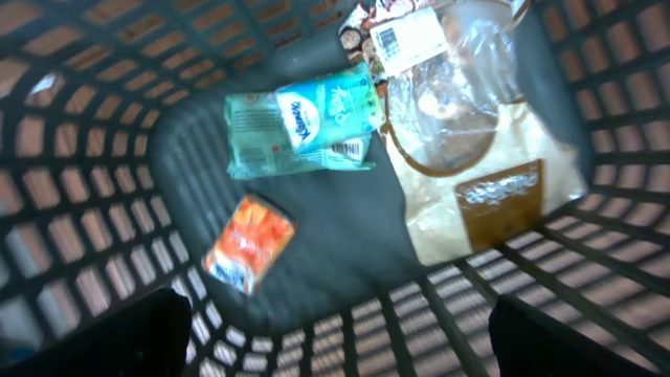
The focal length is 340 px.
If the white label at (x=408, y=40) is nudged a bit to the left in the camera view, does the horizontal gap between it and the orange packet at (x=259, y=230) shrink?
yes
Turned a quarter turn counterclockwise, would the white label at (x=408, y=40) sit above the orange packet at (x=259, y=230) in the picture?
yes
